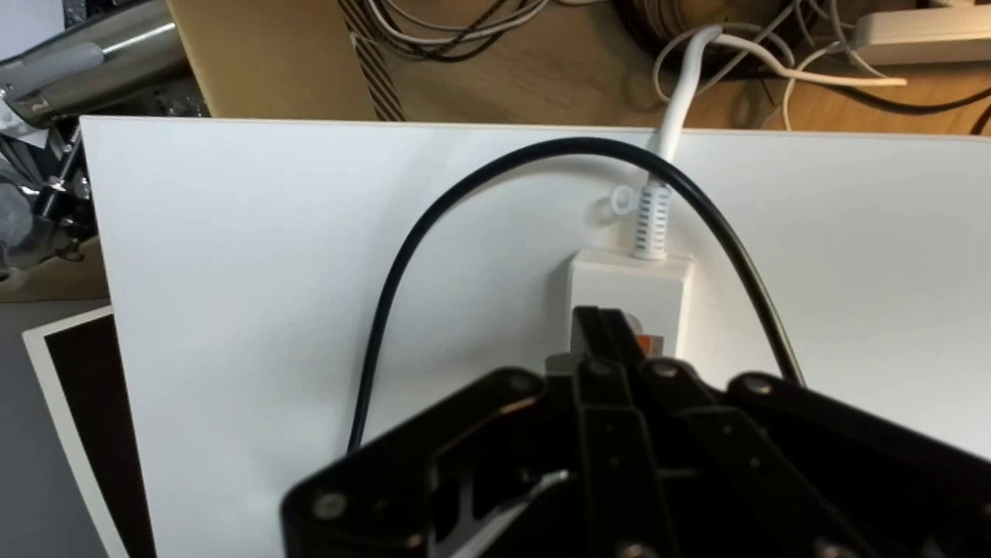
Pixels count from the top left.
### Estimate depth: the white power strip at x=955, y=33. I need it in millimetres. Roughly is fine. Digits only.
700

